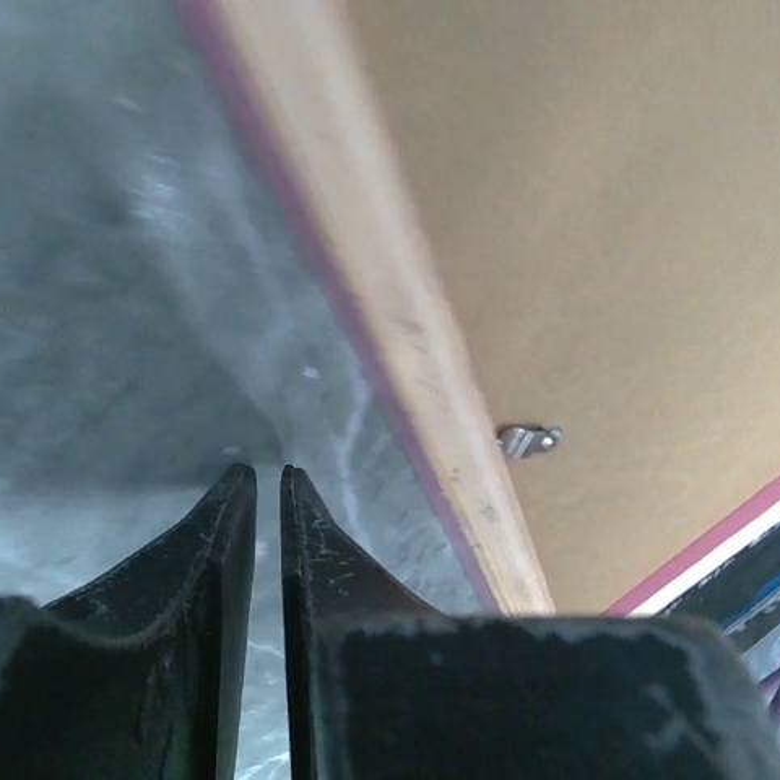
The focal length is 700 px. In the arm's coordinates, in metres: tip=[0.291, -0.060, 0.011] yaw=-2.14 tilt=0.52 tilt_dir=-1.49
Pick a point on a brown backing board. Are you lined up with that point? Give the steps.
Brown backing board: pixel (696, 166)
Where the gripper would land: (259, 465)
Gap right in the picture ≈ 0.107 m
Gap up in the picture ≈ 0.053 m
Picture right, in the arm's axes = (cos(yaw), sin(yaw)) = (cos(-2.14), sin(-2.14)) = (-0.539, -0.842)
Picture up, in the arm's axes = (-sin(yaw), cos(yaw)) = (0.842, -0.539)
Move = gap right × picture right + gap up × picture up = 0.107 × (-0.539, -0.842) + 0.053 × (0.842, -0.539) = (-0.013, -0.119) m
Target = tip + move = (0.291, -0.060) + (-0.013, -0.119) = (0.278, -0.179) m
Distance to move = √((-0.013)² + (-0.119)²) = 0.120 m
Lined up (within 0.02 m)? 0.120 ≥ 0.02, so no
